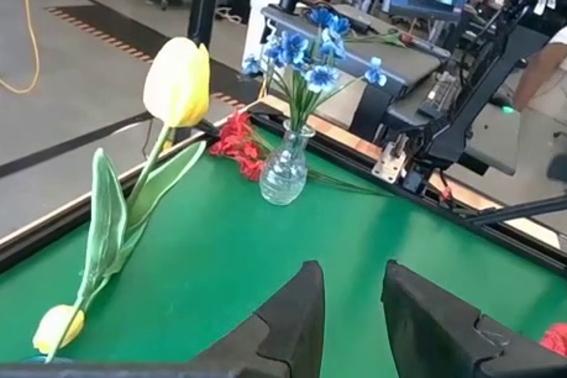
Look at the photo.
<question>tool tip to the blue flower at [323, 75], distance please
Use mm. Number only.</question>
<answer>359</answer>
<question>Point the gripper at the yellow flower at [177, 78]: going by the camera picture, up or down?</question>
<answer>up</answer>
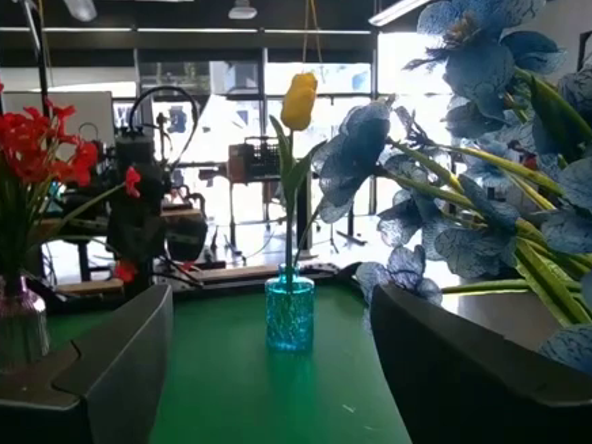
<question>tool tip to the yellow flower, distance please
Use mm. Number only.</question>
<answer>373</answer>
